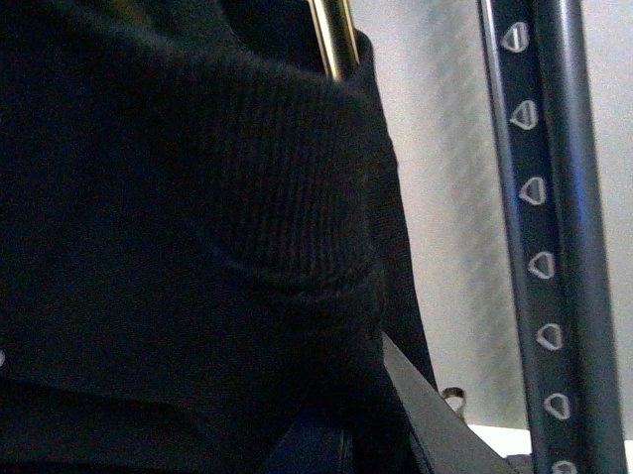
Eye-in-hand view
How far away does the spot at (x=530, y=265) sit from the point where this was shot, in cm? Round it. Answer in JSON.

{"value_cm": 24}

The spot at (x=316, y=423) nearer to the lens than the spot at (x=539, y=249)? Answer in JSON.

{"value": true}

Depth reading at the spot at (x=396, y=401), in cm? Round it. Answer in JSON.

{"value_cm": 7}

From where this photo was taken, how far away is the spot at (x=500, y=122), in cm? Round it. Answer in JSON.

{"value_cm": 24}

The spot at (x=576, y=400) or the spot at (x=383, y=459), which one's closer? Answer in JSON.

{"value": "spot at (x=383, y=459)"}

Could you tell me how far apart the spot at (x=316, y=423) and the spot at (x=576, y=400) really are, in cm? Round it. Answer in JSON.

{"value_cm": 26}

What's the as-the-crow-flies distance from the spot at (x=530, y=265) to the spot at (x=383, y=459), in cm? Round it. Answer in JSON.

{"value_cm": 21}

